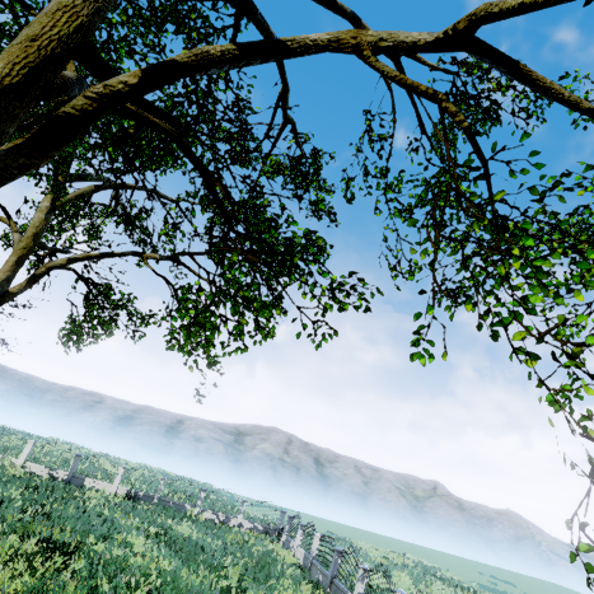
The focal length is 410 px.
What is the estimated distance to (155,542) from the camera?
1957 cm

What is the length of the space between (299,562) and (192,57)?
82.1 ft

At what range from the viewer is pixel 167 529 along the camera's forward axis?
22.7 m

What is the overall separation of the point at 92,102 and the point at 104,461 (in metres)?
48.1

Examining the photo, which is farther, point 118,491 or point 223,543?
point 118,491

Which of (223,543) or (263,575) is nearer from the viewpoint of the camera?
(263,575)

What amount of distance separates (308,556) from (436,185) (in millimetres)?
21486

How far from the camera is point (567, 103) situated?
588 centimetres

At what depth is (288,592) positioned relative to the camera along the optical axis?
1669 cm

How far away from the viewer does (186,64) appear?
22.2ft

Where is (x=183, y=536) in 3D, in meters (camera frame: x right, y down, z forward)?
(-6.38, 13.76, 22.66)

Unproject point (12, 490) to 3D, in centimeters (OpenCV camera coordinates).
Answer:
(-1423, 985, 2075)

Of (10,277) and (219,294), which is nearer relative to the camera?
(219,294)

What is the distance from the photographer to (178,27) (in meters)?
14.5

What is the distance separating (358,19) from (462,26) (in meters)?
7.73

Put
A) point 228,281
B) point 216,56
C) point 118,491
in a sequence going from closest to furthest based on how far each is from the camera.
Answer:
point 216,56 → point 228,281 → point 118,491

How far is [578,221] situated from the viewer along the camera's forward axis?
2090cm

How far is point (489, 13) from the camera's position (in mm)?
6071

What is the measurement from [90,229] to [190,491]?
88.4ft

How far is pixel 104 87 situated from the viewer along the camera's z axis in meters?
6.80

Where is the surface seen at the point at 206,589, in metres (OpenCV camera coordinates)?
(-3.31, 10.93, 14.52)

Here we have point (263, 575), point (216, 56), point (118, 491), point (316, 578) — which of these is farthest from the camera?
point (118, 491)

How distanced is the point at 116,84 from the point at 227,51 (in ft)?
5.86
